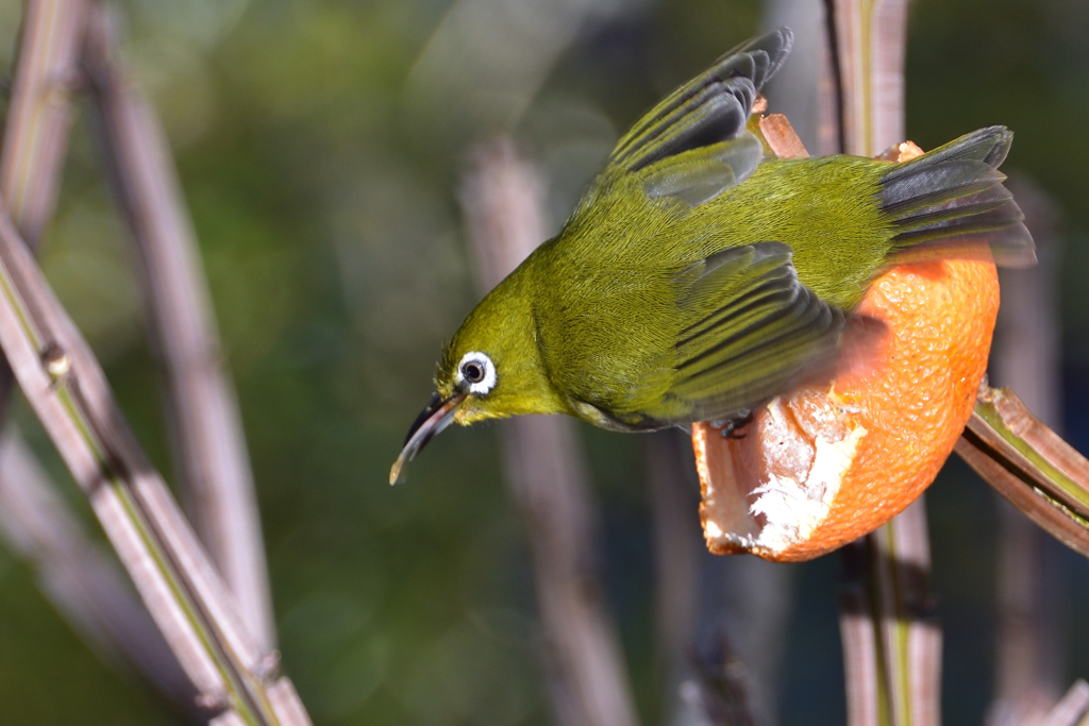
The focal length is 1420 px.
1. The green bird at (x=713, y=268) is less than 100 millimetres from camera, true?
no
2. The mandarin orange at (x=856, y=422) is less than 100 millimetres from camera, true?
no
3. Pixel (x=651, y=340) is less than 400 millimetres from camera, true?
yes
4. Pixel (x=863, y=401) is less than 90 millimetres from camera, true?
no
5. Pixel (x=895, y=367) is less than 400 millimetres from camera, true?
yes
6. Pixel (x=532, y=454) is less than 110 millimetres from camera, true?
no
